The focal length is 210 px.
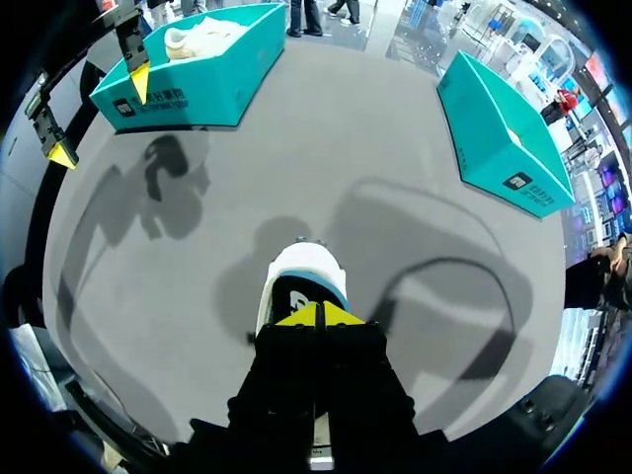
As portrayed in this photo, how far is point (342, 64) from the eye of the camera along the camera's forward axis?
14.83 inches

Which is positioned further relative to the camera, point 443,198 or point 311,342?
point 443,198

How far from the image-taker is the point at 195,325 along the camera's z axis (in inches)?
8.61

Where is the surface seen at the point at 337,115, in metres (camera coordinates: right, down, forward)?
(0.029, -0.195, 0.327)

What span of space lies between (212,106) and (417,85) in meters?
0.455

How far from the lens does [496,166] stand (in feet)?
0.819

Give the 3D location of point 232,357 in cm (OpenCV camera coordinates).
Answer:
(-11.3, 16.7, 21.4)

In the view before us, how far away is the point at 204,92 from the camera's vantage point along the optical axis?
0.223 meters

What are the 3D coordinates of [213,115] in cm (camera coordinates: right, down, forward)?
(-17.4, -18.3, 27.3)

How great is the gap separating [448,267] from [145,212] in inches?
19.13

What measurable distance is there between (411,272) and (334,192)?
156 millimetres

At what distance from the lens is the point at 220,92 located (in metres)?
0.227

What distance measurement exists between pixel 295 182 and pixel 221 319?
210 millimetres

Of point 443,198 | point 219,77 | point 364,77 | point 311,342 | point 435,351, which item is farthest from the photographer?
point 364,77

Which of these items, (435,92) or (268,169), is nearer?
(268,169)

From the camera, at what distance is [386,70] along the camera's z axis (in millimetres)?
390

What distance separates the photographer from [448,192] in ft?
1.019

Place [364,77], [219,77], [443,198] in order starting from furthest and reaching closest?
[364,77] → [443,198] → [219,77]

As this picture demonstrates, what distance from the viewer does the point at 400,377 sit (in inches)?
8.87

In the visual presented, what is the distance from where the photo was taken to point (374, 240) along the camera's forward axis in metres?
0.275

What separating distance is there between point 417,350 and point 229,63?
1.550 ft

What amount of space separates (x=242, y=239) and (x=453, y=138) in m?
0.436

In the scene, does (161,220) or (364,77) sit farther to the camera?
(364,77)
